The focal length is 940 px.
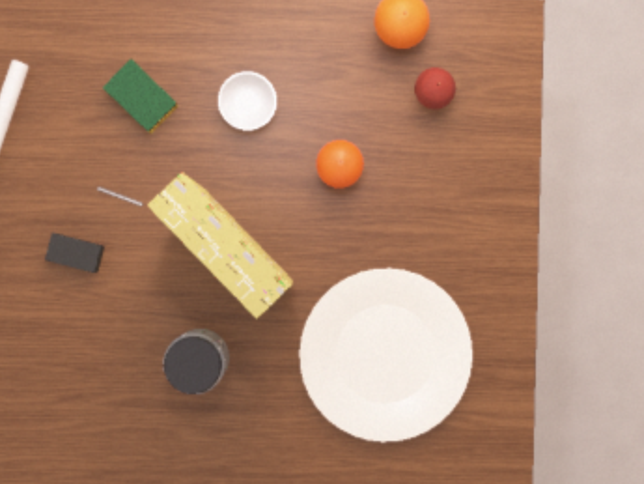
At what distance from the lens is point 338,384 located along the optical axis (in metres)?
1.387

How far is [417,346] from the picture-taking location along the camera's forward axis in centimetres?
139.4

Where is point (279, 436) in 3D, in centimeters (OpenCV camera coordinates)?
(-6.4, 28.9, 139.1)

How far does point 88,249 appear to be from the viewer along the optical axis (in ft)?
4.467

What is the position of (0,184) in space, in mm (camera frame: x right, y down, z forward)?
(-471, -85, 1387)

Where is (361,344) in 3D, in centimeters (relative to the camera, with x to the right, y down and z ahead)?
(5.9, 15.3, 139.2)

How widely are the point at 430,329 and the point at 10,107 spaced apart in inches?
27.35

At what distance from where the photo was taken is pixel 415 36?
134.6cm

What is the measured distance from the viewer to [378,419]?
4.539 ft

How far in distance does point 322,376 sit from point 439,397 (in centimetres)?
17.8

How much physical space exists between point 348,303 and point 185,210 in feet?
1.172

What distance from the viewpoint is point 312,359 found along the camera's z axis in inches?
54.30

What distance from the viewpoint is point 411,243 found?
55.14 inches

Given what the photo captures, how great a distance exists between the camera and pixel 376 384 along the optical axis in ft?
4.565

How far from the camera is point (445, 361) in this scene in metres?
1.390

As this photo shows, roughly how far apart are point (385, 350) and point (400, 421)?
0.107 metres

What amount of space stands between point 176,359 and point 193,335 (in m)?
0.042
